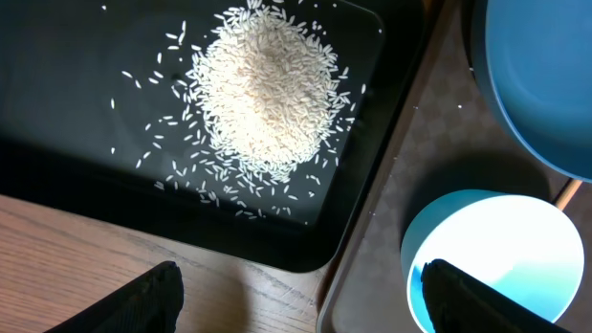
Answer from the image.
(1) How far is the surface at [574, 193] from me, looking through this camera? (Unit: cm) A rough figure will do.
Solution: ~24 centimeters
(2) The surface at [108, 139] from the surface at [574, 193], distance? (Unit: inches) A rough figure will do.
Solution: ~14 inches
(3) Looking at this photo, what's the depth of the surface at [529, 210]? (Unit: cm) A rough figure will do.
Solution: ~21 centimeters
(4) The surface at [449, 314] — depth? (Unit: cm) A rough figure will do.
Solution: ~7 centimeters
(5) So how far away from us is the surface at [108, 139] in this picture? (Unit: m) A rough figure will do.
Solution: ~0.22 meters
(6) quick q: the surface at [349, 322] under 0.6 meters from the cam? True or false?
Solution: true
